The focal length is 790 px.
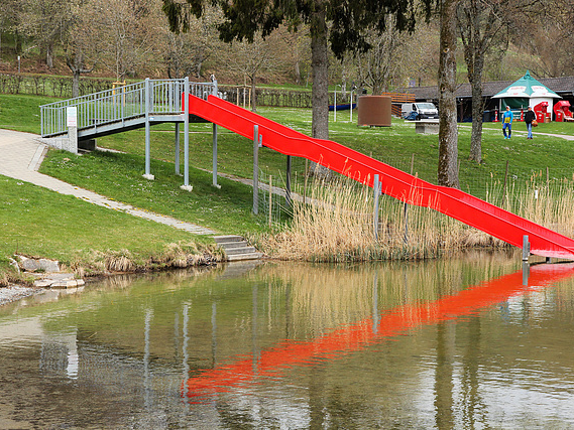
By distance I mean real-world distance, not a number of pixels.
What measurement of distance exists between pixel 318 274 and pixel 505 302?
14.7ft

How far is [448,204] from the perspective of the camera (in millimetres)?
19120

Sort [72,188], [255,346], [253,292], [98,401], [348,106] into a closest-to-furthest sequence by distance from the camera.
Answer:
[98,401]
[255,346]
[253,292]
[72,188]
[348,106]

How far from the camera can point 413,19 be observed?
26960 millimetres

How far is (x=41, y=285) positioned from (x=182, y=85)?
1119 centimetres

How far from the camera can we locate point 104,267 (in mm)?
16380

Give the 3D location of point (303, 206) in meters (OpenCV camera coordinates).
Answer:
(0.39, -0.19, 19.11)

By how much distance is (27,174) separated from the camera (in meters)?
22.9

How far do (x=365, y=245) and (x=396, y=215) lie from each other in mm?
1519

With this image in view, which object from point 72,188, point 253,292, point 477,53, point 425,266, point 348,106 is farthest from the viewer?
point 348,106

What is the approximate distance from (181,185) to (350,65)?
5459cm

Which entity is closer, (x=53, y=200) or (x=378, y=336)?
(x=378, y=336)

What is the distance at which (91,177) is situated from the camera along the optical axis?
23744mm

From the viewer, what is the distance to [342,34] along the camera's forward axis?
1102 inches

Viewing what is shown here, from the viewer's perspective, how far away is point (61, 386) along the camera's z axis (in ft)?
28.8

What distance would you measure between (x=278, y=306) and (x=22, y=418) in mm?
6414

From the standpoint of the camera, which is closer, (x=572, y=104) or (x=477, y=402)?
(x=477, y=402)

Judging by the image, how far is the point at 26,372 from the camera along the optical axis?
9.31m

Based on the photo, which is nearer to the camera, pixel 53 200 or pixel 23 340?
pixel 23 340

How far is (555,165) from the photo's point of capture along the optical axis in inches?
1435

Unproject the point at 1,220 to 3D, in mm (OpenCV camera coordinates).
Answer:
(-6358, 112, 17733)

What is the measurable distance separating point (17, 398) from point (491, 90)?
193 ft

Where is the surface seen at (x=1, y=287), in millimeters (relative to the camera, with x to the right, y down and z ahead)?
(-5096, 1297, 14213)
